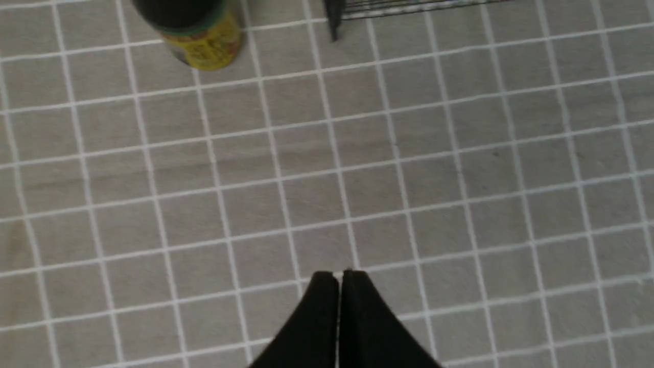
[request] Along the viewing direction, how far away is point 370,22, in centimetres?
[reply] I'd say 38.1 centimetres.
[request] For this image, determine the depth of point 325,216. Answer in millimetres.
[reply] Close to 365 millimetres.
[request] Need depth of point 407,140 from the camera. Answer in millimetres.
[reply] Point 407,140 sits about 373 millimetres away.
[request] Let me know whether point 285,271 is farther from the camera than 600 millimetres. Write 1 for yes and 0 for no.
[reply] 0
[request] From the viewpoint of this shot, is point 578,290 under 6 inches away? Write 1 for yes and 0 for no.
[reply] 0
